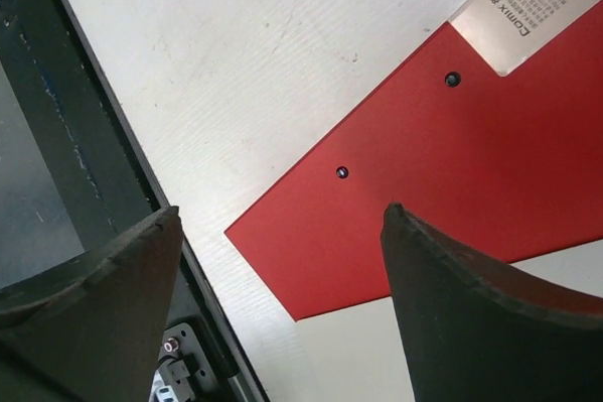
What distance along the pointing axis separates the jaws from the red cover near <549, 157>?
Approximately 6.0 cm.

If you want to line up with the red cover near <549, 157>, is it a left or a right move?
Right.

